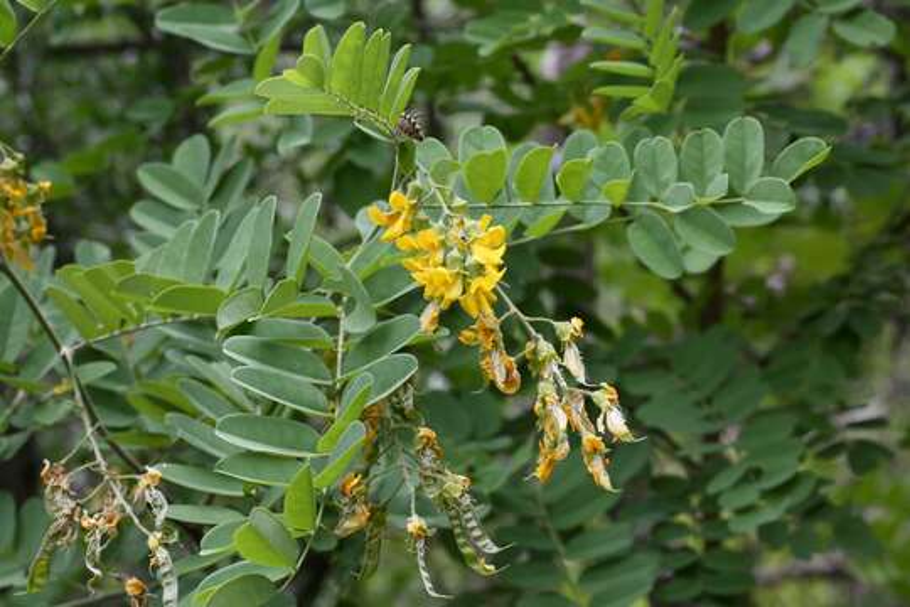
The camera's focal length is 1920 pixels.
### how far point (698, 198) from the flowering raceme near (476, 292)
11.6 centimetres

### How far apart, point to point, are the green leaf near (277, 358) and the dried seed pod near (373, 543)?
7.0 centimetres

### What's the distance from my viewpoint to point (727, 230)?
68.2 centimetres

### From the camera's point of view, which is nearer: the green leaf near (277, 358) or point (693, 78)?
the green leaf near (277, 358)

### How far away does the flowering raceme near (476, 292) sit from the point where this was shot?
60.8 centimetres

